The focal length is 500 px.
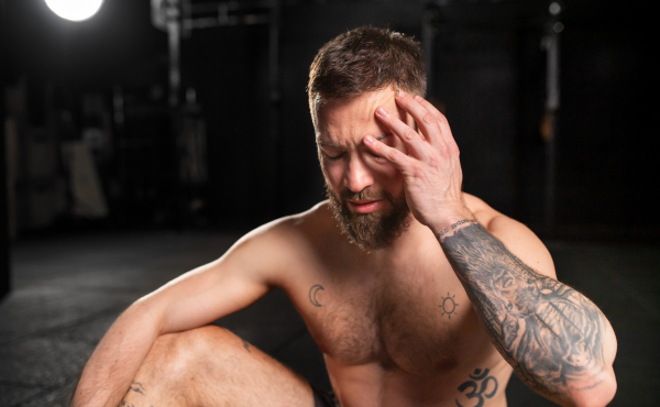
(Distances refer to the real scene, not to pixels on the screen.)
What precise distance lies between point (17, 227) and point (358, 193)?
7078 mm

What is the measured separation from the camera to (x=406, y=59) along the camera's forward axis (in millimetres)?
1209

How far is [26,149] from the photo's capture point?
22.7 ft

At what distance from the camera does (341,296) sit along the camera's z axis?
1.29 metres

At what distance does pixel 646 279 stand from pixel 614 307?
0.91m

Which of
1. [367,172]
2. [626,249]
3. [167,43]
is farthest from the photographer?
[167,43]

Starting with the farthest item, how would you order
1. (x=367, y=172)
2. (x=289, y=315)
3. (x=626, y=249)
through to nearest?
(x=626, y=249), (x=289, y=315), (x=367, y=172)

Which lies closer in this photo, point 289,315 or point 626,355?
point 626,355

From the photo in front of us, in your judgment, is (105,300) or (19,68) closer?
(105,300)

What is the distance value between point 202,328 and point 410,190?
0.69 metres

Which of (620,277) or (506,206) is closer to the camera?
(620,277)

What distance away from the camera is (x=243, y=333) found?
2740mm

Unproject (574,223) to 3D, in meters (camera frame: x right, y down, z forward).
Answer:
(3.02, 0.25, 6.14)

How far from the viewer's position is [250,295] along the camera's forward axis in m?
1.34

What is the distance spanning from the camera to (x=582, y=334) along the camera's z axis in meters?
0.87

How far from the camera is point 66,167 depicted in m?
7.35

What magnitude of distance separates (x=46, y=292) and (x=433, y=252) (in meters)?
3.38

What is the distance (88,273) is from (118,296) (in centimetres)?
97

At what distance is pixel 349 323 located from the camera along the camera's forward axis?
4.15ft

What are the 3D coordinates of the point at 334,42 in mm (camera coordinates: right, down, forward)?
(12, -403, 1243)

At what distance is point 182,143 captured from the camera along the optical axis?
21.2 feet

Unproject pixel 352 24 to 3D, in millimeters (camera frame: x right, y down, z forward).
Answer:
(299, -2369, 6590)

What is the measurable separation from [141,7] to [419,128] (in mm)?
6920
